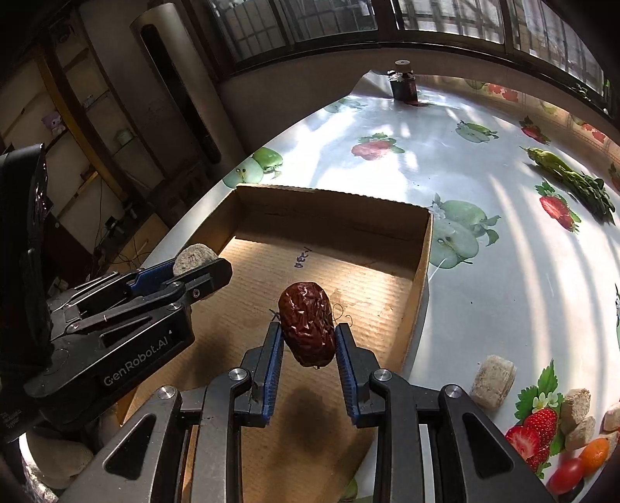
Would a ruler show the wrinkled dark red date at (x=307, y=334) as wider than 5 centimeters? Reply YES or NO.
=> NO
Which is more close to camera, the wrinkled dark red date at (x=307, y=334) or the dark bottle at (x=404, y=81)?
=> wrinkled dark red date
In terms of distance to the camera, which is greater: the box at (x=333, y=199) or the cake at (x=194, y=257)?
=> box
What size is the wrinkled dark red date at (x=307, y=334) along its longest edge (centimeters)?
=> 4
